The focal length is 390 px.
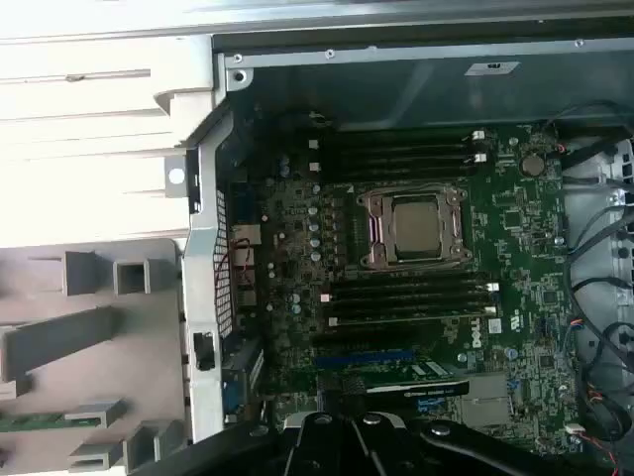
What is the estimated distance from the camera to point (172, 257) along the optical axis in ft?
1.22

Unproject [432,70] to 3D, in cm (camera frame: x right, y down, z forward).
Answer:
(7.2, -10.6, 23.9)

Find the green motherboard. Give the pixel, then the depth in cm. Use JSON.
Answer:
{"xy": [515, 219], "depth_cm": 36.3}

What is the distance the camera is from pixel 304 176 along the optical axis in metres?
0.36

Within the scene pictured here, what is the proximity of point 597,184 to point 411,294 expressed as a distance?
0.695 feet

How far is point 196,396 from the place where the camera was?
8.00 inches

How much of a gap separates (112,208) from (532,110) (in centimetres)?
39.5

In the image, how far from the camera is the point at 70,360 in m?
0.36

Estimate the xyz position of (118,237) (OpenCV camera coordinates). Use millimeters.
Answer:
(-188, -6, 373)

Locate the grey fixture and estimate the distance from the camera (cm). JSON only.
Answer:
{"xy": [90, 338], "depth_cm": 33.1}

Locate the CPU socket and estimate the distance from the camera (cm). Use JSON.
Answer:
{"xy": [411, 231], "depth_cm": 35.4}

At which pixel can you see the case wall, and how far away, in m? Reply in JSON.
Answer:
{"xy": [203, 249], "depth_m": 0.210}

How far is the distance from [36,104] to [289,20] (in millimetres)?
260

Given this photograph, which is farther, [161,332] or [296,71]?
[161,332]

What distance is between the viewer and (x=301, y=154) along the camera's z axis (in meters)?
0.36

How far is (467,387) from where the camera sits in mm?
290

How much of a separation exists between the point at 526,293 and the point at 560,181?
0.358 ft

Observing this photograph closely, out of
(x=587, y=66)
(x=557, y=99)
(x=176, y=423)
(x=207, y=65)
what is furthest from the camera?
(x=176, y=423)

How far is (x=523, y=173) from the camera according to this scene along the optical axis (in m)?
0.36

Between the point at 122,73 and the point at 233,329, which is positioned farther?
the point at 122,73

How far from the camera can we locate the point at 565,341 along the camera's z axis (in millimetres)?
360
